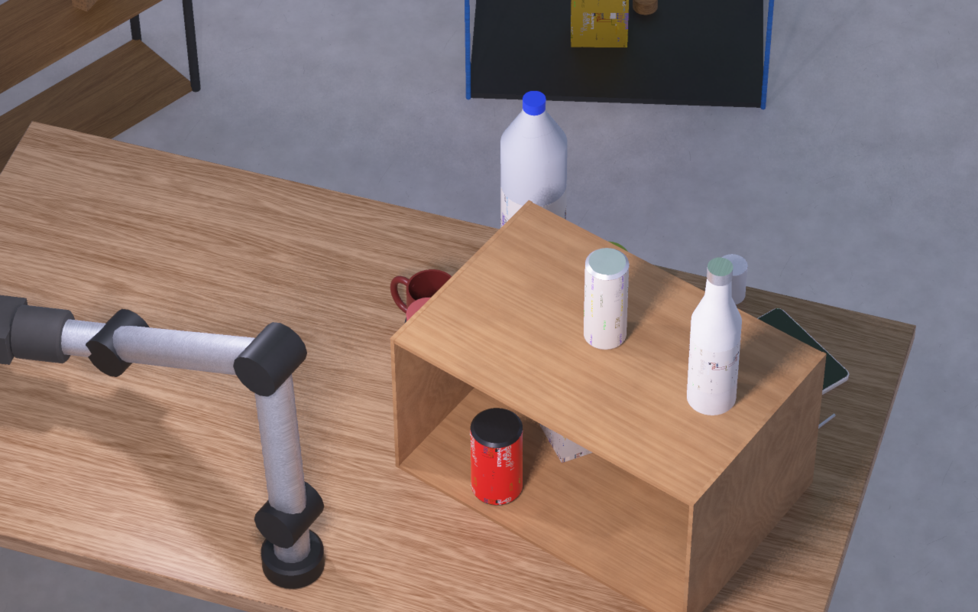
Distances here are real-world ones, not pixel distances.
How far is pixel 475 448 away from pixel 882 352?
1.990ft

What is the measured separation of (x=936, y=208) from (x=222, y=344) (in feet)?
6.551

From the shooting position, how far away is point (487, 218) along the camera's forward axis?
18.165ft

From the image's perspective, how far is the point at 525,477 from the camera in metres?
4.188

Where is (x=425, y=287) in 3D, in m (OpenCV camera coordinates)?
(-0.085, -0.025, 4.333)

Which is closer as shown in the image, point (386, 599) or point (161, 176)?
point (386, 599)

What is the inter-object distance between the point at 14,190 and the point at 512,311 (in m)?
0.868

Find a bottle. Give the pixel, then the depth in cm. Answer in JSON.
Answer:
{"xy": [714, 344], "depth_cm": 384.4}

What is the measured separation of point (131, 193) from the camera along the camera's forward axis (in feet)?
14.910

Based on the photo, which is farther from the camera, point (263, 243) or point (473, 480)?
point (263, 243)

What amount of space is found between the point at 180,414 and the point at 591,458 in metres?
0.543

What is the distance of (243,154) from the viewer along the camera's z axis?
5644mm

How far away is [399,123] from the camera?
5693 millimetres

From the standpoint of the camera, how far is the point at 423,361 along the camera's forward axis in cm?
412.3

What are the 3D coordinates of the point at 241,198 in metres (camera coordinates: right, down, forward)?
(-0.345, -0.150, 4.537)

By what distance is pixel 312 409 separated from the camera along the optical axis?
427.5cm

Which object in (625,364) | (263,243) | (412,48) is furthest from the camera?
(412,48)

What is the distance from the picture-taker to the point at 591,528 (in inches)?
162.67
